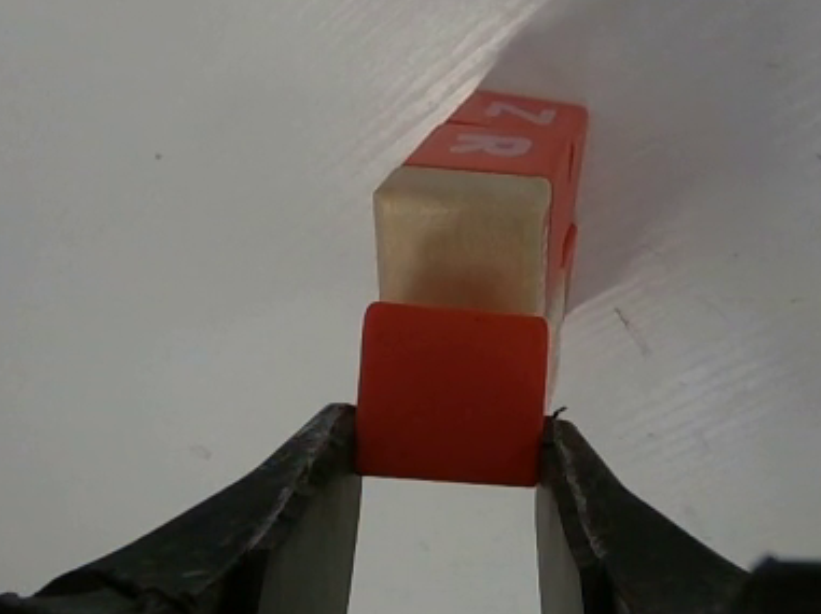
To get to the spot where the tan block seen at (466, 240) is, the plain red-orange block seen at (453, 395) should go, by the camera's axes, 0.2 cm to the right, 2.6 cm up and 1.0 cm forward.
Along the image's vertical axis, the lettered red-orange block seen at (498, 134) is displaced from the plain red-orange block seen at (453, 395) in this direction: up.
